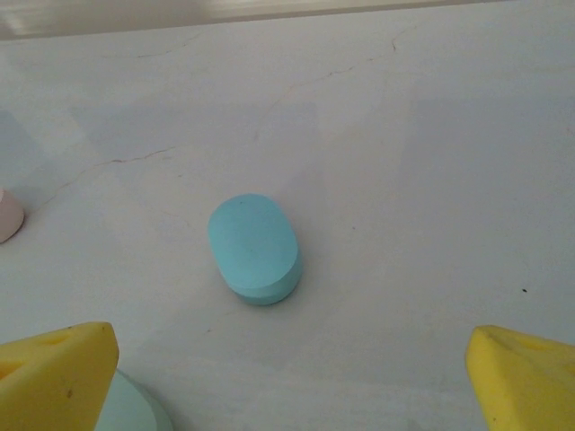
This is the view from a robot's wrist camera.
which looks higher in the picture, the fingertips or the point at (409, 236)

the point at (409, 236)

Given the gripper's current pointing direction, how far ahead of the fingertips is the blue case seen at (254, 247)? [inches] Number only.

2.9

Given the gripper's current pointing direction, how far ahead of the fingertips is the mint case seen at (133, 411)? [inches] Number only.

0.7

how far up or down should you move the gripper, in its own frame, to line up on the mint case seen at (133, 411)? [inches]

down 2.2

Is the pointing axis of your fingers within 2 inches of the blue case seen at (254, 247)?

yes

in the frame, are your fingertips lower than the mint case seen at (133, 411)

no

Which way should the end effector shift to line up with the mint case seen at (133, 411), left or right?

left

